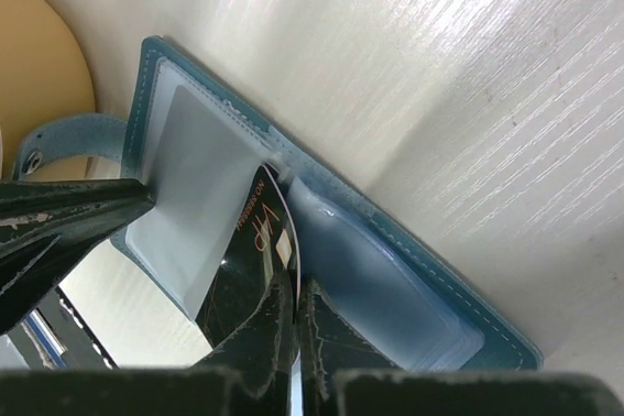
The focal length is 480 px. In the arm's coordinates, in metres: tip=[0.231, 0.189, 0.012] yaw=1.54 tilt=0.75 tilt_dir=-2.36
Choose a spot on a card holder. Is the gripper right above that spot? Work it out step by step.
Card holder: at (413, 272)
Going straight down, the gripper lands at: (317, 268)
Error right in the image: about 0.035 m
Error up in the image: about 0.012 m
Image right, in the arm's axes = (cos(yaw), sin(yaw)) = (cos(1.54), sin(1.54)) = (0.031, 1.000)
Image up, in the arm's axes = (-sin(yaw), cos(yaw)) = (-1.000, 0.031)
Move = error right * image right + error up * image up = 0.035 * (0.031, 1.000) + 0.012 * (-1.000, 0.031) = (-0.011, 0.035) m
Target = tip + move = (0.231, 0.189) + (-0.011, 0.035) = (0.220, 0.224) m
Length of the move = sqrt((-0.011)^2 + 0.035^2) = 0.037 m
Lined up (within 0.02 m)? 0.037 >= 0.02, so no
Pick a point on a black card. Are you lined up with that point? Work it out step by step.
Black card: at (241, 276)
Going straight down, the gripper lands at: (317, 268)
Error right in the image: about -0.027 m
Error up in the image: about -0.008 m
Image right, in the arm's axes = (cos(yaw), sin(yaw)) = (cos(1.54), sin(1.54)) = (0.031, 1.000)
Image up, in the arm's axes = (-sin(yaw), cos(yaw)) = (-1.000, 0.031)
Move = error right * image right + error up * image up = -0.027 * (0.031, 1.000) + (-0.008) * (-1.000, 0.031) = (0.007, -0.027) m
Target = tip + move = (0.231, 0.189) + (0.007, -0.027) = (0.238, 0.162) m
Length of the move = sqrt(0.007^2 + (-0.027)^2) = 0.028 m
Lined up (within 0.02 m)? 0.028 >= 0.02, so no
